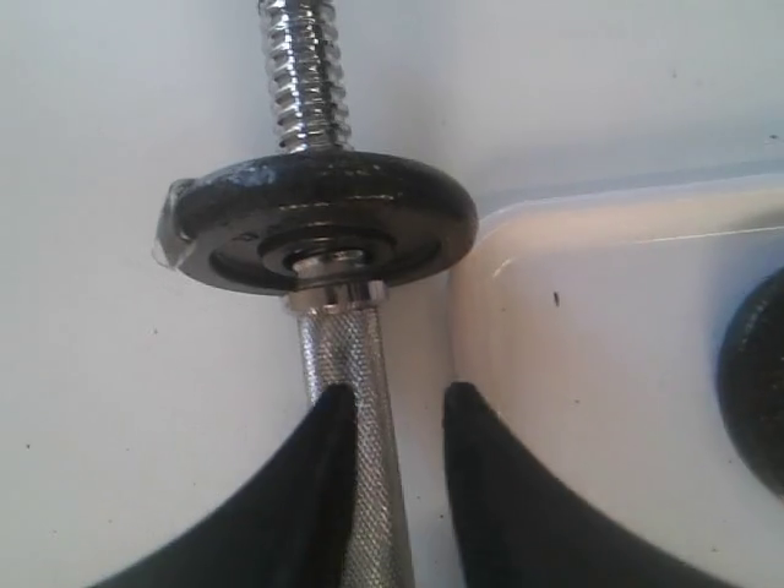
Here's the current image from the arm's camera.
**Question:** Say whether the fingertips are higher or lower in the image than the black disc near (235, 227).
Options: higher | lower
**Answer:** lower

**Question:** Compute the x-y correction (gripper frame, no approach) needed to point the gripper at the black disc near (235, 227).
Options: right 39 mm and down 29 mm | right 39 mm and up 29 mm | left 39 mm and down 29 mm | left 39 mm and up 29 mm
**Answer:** left 39 mm and up 29 mm

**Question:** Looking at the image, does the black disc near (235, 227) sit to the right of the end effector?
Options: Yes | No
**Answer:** No

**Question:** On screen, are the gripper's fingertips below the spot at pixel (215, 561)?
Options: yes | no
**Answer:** no

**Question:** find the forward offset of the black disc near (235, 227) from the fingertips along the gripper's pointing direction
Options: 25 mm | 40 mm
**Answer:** 40 mm

